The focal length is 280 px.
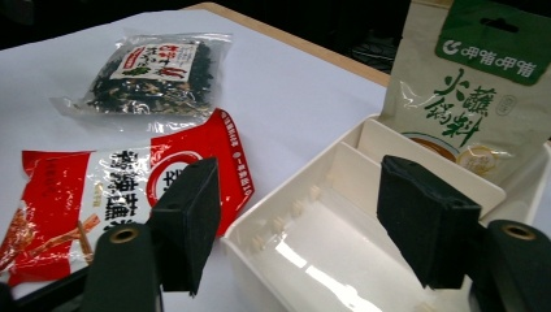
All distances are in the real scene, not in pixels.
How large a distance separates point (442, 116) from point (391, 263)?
0.14 m

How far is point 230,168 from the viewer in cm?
27.2

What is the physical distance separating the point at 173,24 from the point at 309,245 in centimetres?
52.1

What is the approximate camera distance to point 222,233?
22.7cm

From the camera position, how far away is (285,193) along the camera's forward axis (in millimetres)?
234

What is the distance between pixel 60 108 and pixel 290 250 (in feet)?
1.00

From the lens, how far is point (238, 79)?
429 mm

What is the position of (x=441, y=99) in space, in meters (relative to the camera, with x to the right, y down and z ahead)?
(0.147, -0.050, 0.249)

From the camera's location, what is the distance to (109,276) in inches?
2.05

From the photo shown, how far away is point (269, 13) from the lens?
1.58 meters

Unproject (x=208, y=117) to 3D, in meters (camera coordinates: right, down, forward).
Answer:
(-0.082, -0.047, 0.348)

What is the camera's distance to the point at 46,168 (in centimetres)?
27.5

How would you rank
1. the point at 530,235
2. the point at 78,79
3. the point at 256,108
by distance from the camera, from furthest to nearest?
the point at 78,79 → the point at 256,108 → the point at 530,235

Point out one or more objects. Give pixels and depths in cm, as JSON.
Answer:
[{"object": "open box", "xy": [312, 259], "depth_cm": 23.9}, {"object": "pouch", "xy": [480, 83], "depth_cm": 22.3}]

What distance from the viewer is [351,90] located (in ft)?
1.39

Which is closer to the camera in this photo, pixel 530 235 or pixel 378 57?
pixel 530 235

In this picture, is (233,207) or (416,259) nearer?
(416,259)
